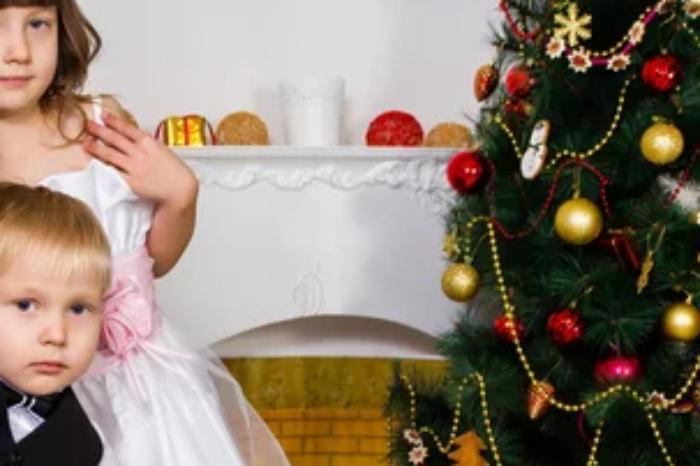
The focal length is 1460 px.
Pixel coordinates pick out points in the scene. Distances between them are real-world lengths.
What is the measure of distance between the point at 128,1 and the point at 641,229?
176 cm

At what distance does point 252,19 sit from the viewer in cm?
401

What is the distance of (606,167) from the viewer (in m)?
2.76

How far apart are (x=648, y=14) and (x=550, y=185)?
0.35 meters

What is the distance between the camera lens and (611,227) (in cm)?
276

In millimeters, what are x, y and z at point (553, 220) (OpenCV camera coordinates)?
(375, -22, 2750)

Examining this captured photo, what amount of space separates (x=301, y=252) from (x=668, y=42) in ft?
3.95

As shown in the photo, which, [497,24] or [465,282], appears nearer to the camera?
[465,282]

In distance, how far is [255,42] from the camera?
4003 millimetres

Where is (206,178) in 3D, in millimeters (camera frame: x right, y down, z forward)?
(-350, -133, 3562)

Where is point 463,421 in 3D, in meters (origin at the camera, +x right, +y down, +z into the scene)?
(0.22, 0.37, 2.88)

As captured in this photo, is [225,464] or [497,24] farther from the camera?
[497,24]

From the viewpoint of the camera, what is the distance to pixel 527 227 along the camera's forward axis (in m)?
2.82

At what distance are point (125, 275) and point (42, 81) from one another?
314mm

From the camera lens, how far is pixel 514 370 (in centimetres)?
284

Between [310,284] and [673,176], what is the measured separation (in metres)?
1.14

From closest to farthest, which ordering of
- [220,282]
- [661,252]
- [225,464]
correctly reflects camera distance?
[225,464] → [661,252] → [220,282]

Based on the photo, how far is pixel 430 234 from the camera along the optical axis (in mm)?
3698

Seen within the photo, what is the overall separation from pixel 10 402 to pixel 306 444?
236 centimetres

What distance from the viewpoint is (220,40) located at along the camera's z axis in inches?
157

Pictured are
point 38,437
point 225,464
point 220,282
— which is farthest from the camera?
point 220,282

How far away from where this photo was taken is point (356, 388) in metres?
4.10
